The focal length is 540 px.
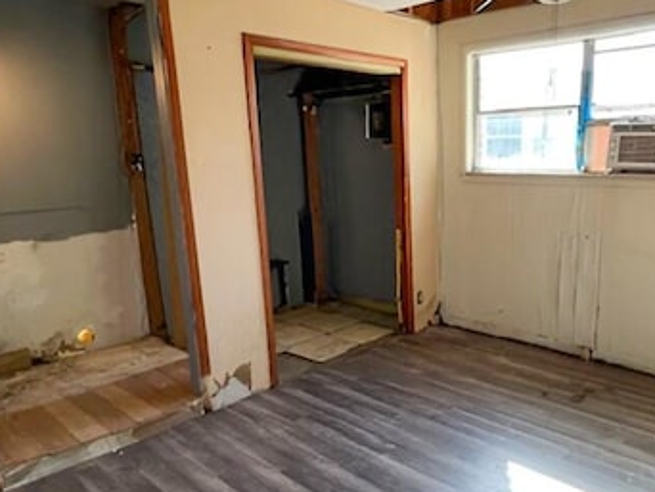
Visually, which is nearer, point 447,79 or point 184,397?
point 184,397

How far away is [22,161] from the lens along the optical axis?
423 centimetres

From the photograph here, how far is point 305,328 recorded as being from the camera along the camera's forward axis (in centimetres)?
493

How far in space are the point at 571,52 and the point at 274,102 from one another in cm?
285

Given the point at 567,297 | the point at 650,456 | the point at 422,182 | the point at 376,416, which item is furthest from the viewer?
the point at 422,182

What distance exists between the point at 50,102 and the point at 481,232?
326cm

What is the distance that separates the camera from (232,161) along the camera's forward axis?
11.2ft

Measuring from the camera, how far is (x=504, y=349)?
4.00m

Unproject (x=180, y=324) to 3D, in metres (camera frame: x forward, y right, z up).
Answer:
(4.38, -1.07, -0.61)

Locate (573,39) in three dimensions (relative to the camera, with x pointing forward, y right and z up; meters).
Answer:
(3.48, 1.69, 1.42)

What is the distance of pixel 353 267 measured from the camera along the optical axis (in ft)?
18.3

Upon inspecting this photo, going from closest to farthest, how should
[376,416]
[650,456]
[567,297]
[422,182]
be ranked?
[650,456] < [376,416] < [567,297] < [422,182]

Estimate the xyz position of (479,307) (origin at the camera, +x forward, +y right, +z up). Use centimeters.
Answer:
(437, 130, -52)

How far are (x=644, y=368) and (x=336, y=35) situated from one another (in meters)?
3.13

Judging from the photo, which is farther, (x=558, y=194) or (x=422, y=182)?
(x=422, y=182)

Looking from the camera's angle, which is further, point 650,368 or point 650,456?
point 650,368

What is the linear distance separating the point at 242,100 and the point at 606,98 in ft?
7.78

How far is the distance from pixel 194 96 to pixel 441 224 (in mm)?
2247

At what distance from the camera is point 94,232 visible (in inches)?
177

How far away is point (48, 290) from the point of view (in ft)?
14.3

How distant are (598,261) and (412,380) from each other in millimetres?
1562

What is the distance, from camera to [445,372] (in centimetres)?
368

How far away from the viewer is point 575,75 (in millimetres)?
3549
